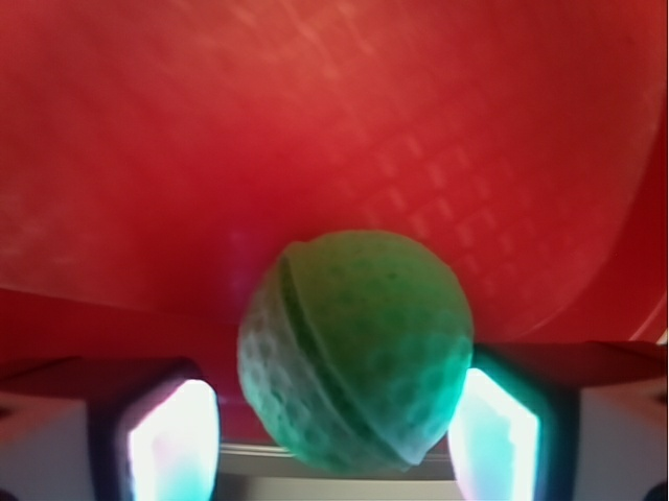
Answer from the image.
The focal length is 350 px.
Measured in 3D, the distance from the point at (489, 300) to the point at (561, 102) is 5.2cm.
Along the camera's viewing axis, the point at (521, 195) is 8.3cm out.
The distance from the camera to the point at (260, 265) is 8.0cm.
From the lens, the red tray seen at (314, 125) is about 7.2cm away.
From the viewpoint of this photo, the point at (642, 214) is 8.7cm away.
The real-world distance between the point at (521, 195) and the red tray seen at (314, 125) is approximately 5.4cm.
